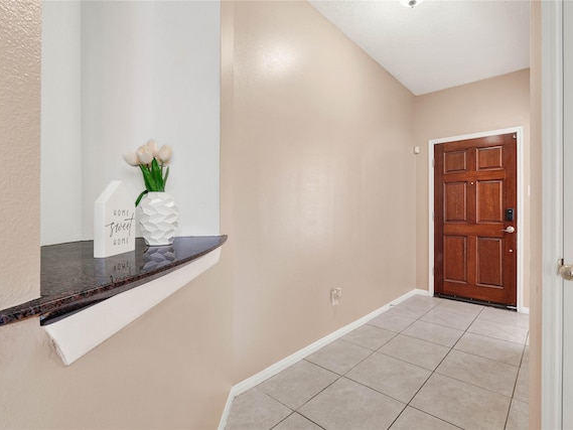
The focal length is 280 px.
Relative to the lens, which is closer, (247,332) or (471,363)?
(247,332)

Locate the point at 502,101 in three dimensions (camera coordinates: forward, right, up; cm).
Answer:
(337, 257, 136)

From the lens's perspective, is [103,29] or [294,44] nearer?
[103,29]

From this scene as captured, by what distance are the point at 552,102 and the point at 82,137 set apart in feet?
5.74

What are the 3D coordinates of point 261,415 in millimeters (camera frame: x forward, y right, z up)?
(1619, -145, -1147)

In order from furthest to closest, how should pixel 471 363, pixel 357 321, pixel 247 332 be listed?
pixel 357 321, pixel 471 363, pixel 247 332

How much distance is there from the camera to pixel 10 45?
14.8 inches

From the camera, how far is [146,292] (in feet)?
2.23

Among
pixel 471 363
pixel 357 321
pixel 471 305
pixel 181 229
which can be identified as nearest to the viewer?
pixel 181 229

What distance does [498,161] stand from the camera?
11.1ft

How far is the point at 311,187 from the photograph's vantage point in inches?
90.7

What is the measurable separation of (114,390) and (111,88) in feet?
3.63

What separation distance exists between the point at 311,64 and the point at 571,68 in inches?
67.3

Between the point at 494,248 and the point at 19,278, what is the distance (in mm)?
4218

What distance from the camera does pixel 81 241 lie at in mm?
1115

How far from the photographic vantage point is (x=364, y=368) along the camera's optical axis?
2.09 m

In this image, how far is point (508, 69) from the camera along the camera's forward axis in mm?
3240

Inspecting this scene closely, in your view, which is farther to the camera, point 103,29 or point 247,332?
point 247,332

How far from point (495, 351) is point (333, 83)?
8.75 ft

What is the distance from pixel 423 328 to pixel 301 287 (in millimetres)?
1474

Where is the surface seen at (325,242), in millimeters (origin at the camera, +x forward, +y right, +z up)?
(2455, 340, -236)

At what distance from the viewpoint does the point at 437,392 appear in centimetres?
182

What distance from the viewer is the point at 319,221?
7.85 feet
